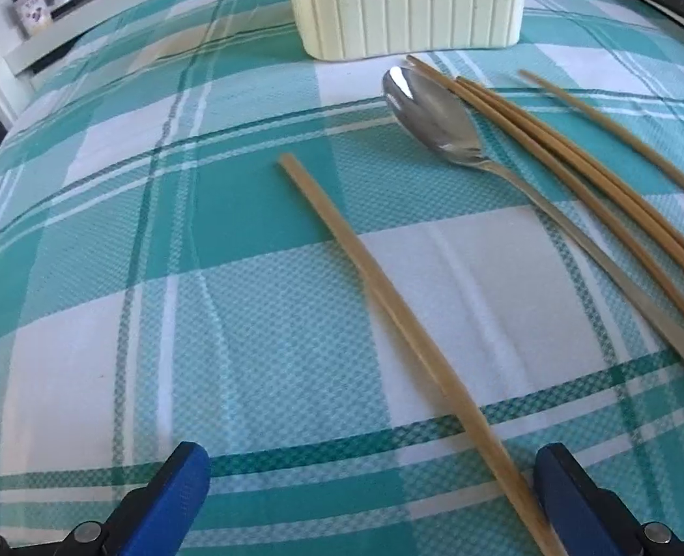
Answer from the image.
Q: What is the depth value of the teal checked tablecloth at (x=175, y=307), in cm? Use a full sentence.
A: The teal checked tablecloth at (x=175, y=307) lies at roughly 14.8 cm from the camera.
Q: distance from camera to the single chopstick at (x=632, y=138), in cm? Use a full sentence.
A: Measured from the camera, the single chopstick at (x=632, y=138) is 18.1 cm away.
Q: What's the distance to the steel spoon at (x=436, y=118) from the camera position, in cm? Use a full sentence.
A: Relative to the camera, the steel spoon at (x=436, y=118) sits at a depth of 17.1 cm.
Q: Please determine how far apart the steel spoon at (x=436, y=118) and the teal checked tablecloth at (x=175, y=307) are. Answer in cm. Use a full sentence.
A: The real-world distance between the steel spoon at (x=436, y=118) and the teal checked tablecloth at (x=175, y=307) is approximately 13.8 cm.
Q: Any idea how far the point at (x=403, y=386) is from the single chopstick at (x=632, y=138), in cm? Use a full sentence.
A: Measured point to point, the point at (x=403, y=386) and the single chopstick at (x=632, y=138) are 20.0 cm apart.
